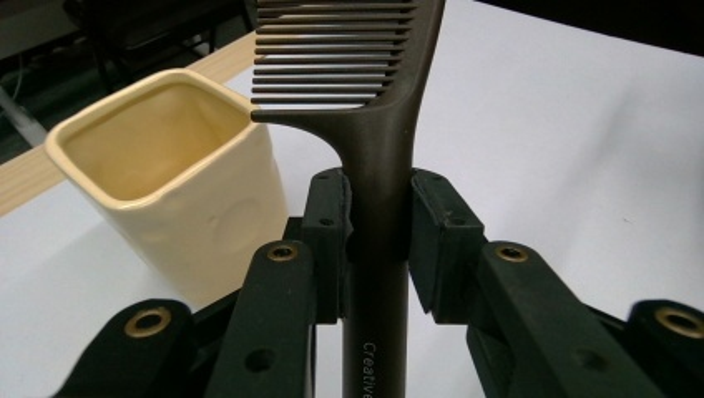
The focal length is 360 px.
camera-nearest of the spot at (674,186) and the spot at (303,291) = spot at (303,291)
the spot at (321,40) camera distance (centimeters) = 9
which farther the spot at (161,264) vs the spot at (537,199) = spot at (537,199)
sensor-to-spot at (50,214) distance (centimeters) = 27
the spot at (425,349) distance from viewpoint (centimeters) = 21
Euclidean distance the spot at (50,214) to the spot at (161,264) (centimeters) = 17
the spot at (303,291) ↔ the spot at (321,40) distance (centimeters) = 7
